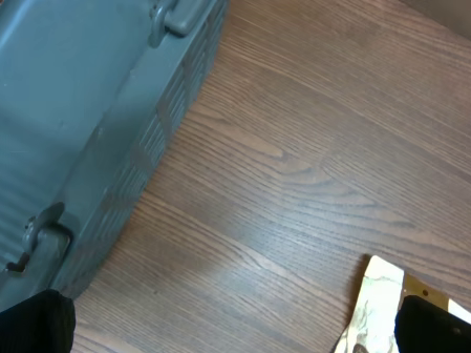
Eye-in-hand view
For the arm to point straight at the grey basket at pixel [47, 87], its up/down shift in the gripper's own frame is 0.5 cm up.
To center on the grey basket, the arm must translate left.
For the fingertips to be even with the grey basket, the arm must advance 33.6 cm.
